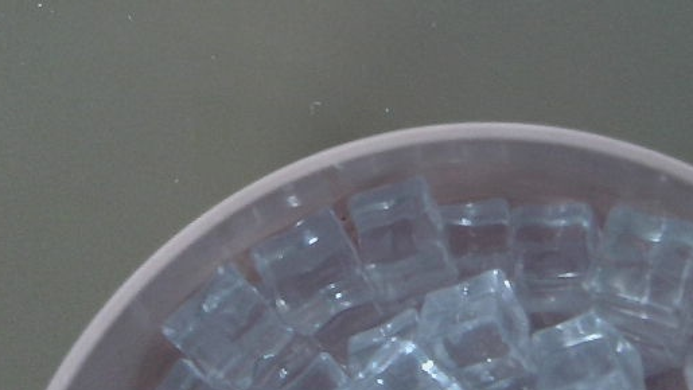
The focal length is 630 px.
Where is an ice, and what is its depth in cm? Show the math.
Position in the image: (397, 218)
Edges: (386, 187), (417, 295)
Apparent size = sqrt((417 - 386)^2 + (295 - 187)^2) = 112 px
Physical size ≈ 3.0 cm
Depth = focal length * physical size / apparent size = 630 * 3.0 / 112 = 16.9 cm
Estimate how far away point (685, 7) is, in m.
0.228
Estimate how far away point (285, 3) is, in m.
0.227
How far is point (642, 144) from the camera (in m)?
0.224
